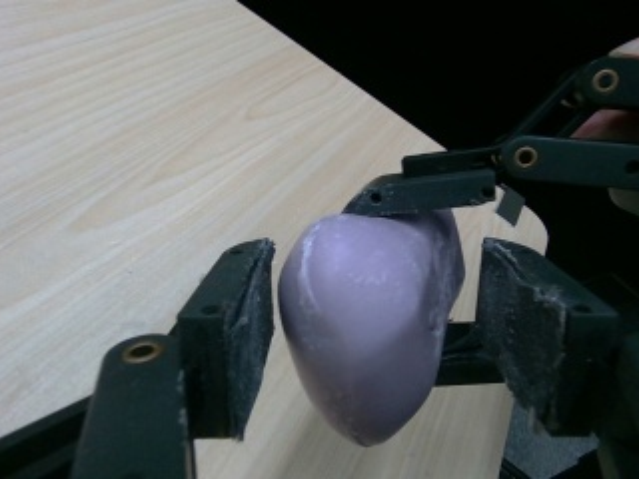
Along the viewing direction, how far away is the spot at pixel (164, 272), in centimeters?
22.9 centimeters.
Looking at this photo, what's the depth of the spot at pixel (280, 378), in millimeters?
218 millimeters.
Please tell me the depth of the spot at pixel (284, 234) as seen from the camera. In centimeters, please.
27.1 centimeters.
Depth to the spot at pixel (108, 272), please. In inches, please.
8.6 inches.
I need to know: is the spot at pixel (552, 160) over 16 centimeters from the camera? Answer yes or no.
No.
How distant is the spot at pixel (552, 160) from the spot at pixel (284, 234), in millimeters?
200 millimeters.
